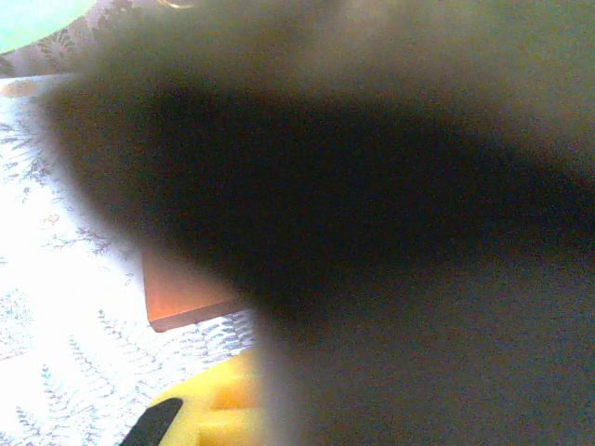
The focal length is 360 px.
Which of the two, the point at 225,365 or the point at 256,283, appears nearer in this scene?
the point at 225,365

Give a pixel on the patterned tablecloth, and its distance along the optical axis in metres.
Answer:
(57, 353), 0.199 metres

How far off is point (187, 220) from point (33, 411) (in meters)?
0.128

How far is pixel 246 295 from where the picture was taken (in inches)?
8.27

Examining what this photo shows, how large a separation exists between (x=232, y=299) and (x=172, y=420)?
0.498 ft

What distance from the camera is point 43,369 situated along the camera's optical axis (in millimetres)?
194

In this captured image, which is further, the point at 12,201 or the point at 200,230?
the point at 12,201

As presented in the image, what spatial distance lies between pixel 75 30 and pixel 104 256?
0.252 metres

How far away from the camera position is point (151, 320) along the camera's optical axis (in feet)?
0.644

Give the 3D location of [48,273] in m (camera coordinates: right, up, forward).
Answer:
(-0.160, -0.032, 0.227)

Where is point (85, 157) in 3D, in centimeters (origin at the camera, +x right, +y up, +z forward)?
(-17.3, 5.3, 28.9)

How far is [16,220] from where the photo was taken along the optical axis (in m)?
0.249

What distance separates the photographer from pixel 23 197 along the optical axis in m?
0.262

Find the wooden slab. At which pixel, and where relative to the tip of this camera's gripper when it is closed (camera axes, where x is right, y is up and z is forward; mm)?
(180,295), offset (-70, -7, 112)

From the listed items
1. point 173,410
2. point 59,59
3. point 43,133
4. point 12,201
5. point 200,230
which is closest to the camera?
point 173,410

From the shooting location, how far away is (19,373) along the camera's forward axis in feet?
0.629

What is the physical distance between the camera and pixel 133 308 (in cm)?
21.7

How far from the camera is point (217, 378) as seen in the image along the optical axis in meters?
0.071

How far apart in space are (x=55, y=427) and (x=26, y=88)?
310mm
